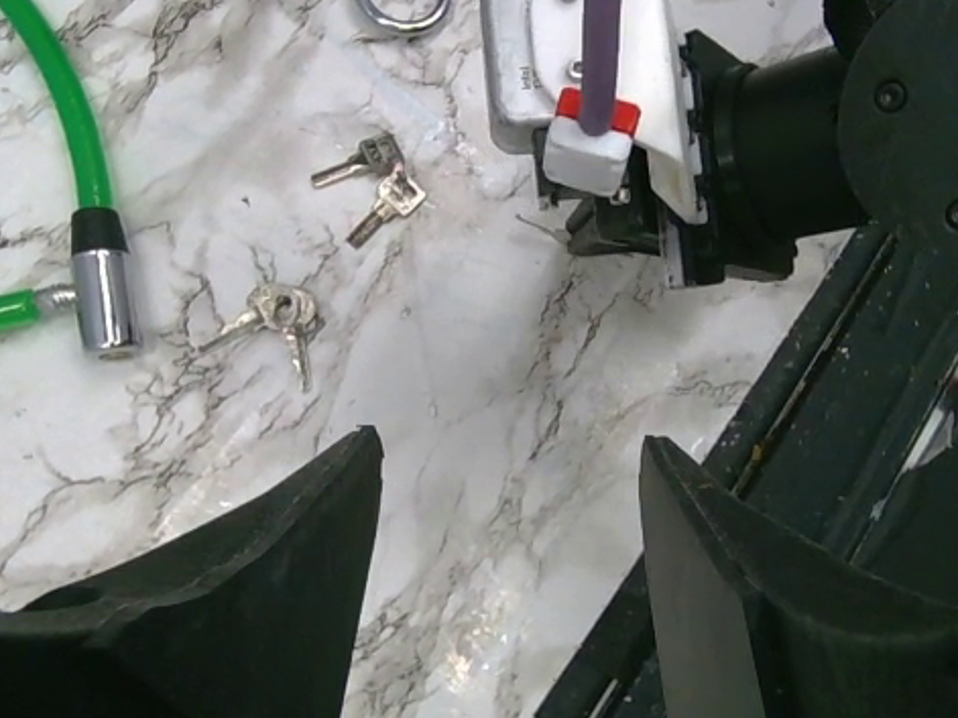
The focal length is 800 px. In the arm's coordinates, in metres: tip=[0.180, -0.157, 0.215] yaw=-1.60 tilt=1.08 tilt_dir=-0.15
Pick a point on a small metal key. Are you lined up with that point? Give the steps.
Small metal key: at (401, 194)
Spot straight below the gripper: (425, 485)
Error right in the image ~ -0.015 m
Error up in the image ~ 0.128 m
Image right, in the arm's axes = (cos(yaw), sin(yaw)) = (cos(-1.60), sin(-1.60)) = (-0.029, -1.000)
Image up, in the arm's axes = (-sin(yaw), cos(yaw)) = (1.000, -0.029)
Move = error right * image right + error up * image up = -0.015 * (-0.029, -1.000) + 0.128 * (1.000, -0.029) = (0.128, 0.011) m
New position = tip + move = (0.180, -0.157) + (0.128, 0.011) = (0.308, -0.146) m
Length of the move = sqrt(0.128**2 + 0.011**2) = 0.128 m
Lined up (within 0.02 m)? 0.128 >= 0.02, so no
